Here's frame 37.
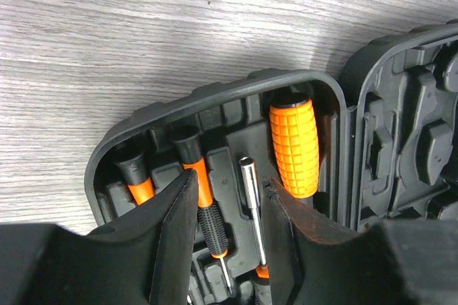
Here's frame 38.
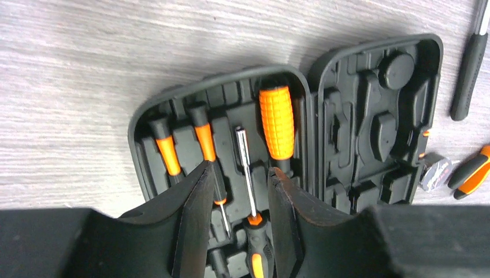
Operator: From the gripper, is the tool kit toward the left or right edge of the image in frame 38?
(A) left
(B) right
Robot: (B)
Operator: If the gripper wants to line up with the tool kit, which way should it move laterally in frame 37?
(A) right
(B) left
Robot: (A)
